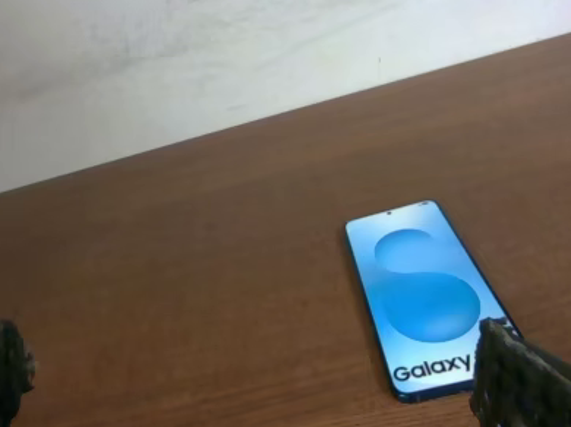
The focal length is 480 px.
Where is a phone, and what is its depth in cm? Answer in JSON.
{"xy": [431, 297], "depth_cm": 29.8}
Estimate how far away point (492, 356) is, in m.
0.092
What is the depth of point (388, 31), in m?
0.575
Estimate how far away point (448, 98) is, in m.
0.528
